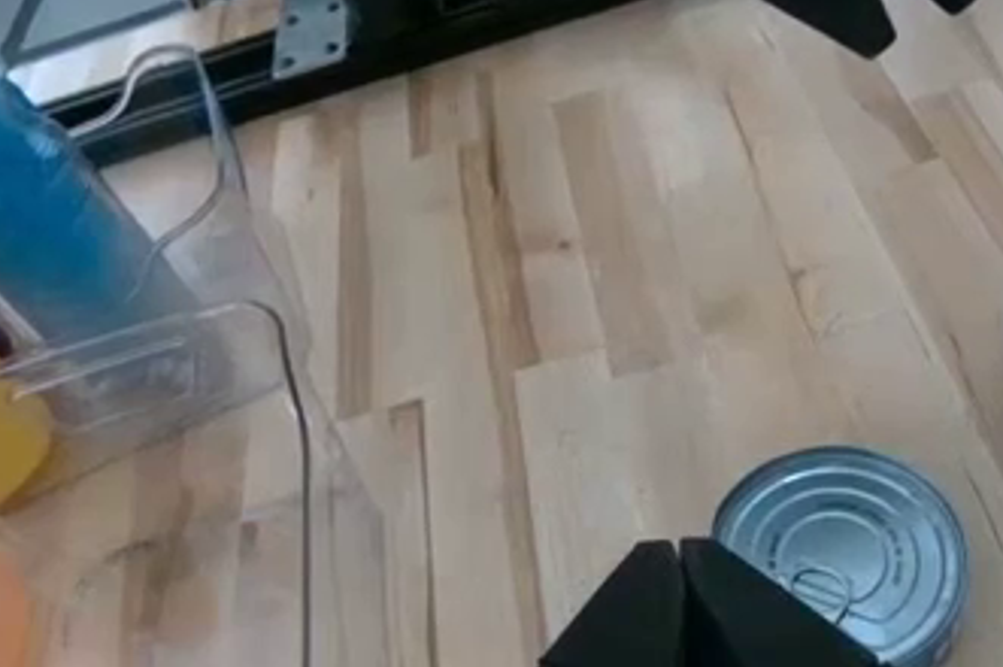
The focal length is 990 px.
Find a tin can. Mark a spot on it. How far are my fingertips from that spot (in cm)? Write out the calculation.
Where the fingertips would meet: pixel (681, 575), depth ≈ 11.0 cm
Tin can: pixel (834, 516), depth ≈ 33.5 cm
Forward = object depth − fingertip depth = 33.5 − 11.0 = 22.5 cm
Right of the fingertips ≈ 7.3 cm
Down from the fingertips ≈ 2.0 cm
Straight-line distance = √(forward² + right² + down²) = √(22.5² + 7.3² + 2.0²) = 23.7 cm
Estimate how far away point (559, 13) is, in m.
0.620
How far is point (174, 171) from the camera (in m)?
0.623
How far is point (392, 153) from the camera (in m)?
0.579
